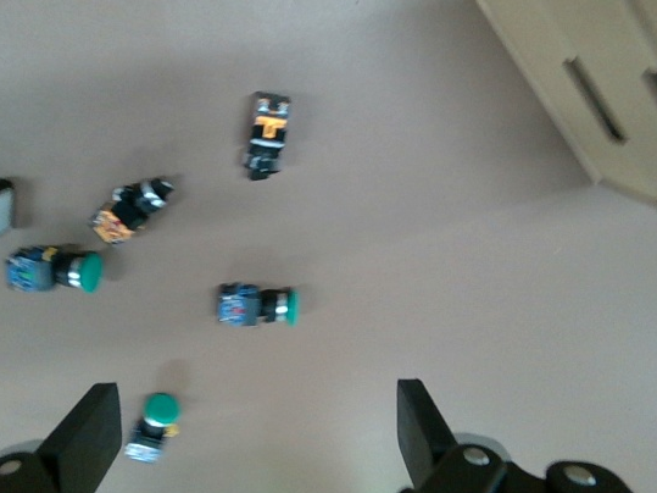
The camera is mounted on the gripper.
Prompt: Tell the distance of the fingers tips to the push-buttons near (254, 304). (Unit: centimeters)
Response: ~31.1cm

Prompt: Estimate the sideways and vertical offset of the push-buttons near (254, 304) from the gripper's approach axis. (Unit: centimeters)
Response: 2.3cm to the left and 6.4cm down

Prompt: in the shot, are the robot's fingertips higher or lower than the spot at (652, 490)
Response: higher

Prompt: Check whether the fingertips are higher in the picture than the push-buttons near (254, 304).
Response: no

